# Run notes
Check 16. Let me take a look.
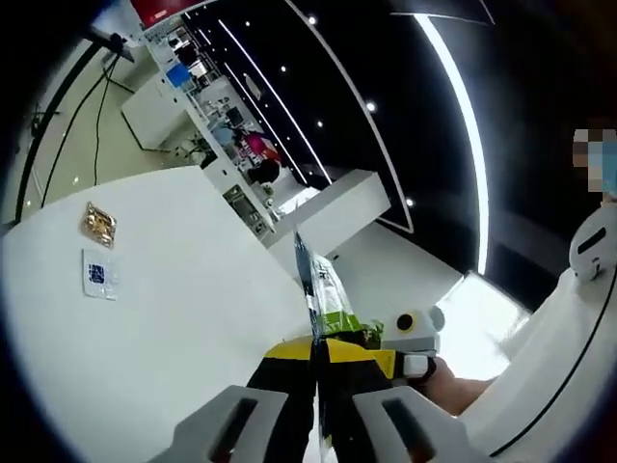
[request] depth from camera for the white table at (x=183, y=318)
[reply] The white table at (x=183, y=318) sits about 0.24 meters away.
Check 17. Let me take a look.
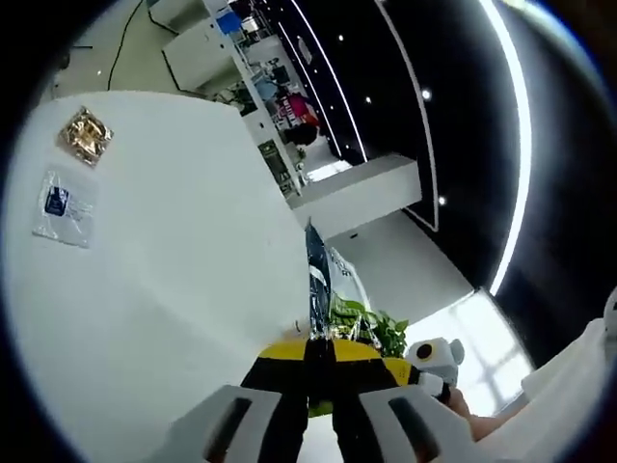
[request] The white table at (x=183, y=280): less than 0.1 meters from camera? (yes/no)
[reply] no
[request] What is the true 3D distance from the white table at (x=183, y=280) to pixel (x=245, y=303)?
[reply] Roughly 0.13 meters in a straight line.
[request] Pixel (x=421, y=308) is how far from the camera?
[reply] Close to 2.44 meters.
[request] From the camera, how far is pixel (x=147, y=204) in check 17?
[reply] 0.16 meters, roughly.
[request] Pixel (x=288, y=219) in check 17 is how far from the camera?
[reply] The camera is 0.96 meters from pixel (x=288, y=219) in check 17.
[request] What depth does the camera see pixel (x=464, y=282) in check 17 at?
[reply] I'd say 2.41 meters.
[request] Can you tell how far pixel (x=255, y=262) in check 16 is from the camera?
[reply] 0.81 meters or so.
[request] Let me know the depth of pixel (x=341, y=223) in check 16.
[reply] Looks like 3.13 meters.
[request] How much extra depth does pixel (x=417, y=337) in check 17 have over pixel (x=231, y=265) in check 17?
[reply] Pixel (x=417, y=337) in check 17 sits 1.92 meters further back.
